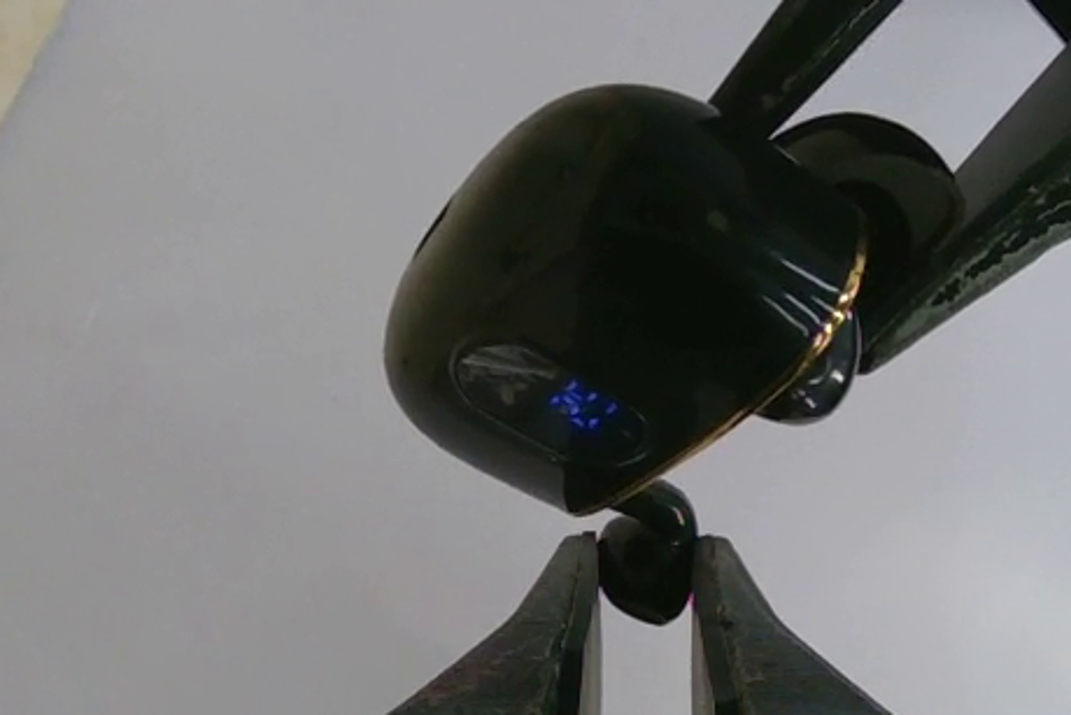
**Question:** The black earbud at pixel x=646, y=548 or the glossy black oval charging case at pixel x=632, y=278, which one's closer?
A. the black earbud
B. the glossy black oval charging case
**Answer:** B

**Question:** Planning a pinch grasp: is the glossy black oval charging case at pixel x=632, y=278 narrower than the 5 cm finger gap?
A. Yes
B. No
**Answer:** A

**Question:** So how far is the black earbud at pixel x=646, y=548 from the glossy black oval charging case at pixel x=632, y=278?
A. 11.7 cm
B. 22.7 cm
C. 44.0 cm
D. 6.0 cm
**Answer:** D

